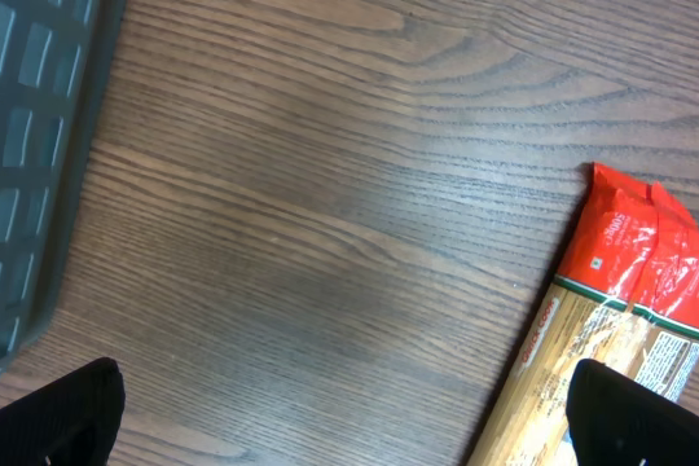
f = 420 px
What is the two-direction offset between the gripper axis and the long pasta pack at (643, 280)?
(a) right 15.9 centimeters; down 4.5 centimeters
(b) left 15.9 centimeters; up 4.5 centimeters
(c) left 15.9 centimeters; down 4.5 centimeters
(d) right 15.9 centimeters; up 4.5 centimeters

a

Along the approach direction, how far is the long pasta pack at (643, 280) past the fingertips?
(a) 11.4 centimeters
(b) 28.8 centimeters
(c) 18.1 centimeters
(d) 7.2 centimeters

a

